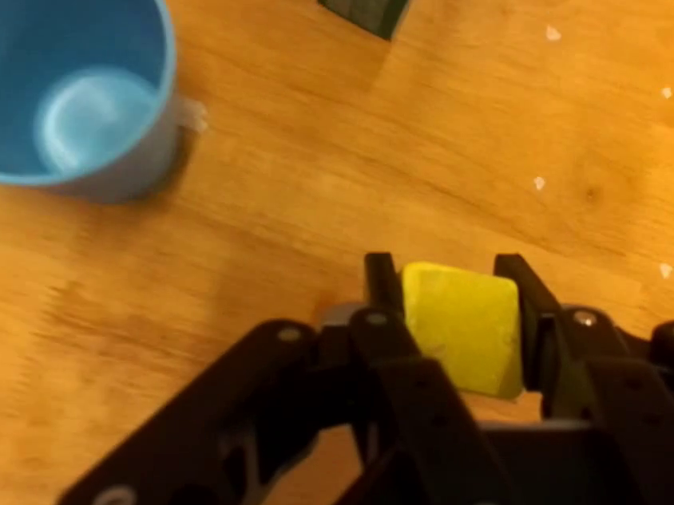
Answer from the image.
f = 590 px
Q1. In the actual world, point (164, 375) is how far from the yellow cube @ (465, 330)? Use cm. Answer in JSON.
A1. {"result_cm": 14.7}

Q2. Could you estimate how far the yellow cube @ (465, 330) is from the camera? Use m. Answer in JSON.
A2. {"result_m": 0.145}

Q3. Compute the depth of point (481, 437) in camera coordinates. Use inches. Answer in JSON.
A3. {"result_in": 3.3}

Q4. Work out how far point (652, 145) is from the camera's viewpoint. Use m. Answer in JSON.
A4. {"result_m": 0.282}

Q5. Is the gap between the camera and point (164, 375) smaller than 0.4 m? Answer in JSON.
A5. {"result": true}

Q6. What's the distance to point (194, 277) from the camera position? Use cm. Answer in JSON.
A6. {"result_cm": 25.0}

